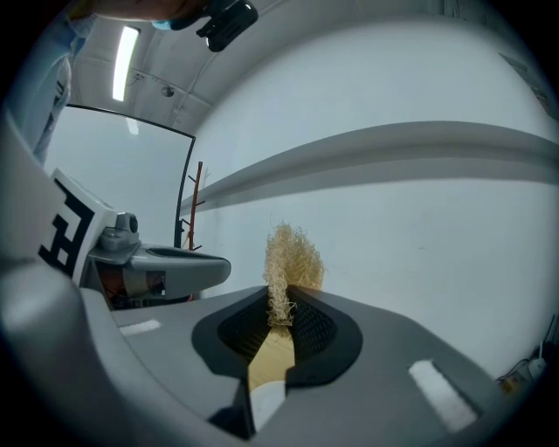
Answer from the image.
Input: I need the actual distance from the scrubber @ <291, 256> to the point at <246, 312>, not the on-screen one. [centimeters]
Output: They're about 6.0 centimetres apart.
Input: hey which is further back, the point at <203, 209> or the scrubber @ <291, 256>
Output: The point at <203, 209> is further away.
Input: From the camera's point of view, how much farther is the point at <301, 155> than the point at <382, 126>? [centimeters]
Output: 24.7 centimetres farther.
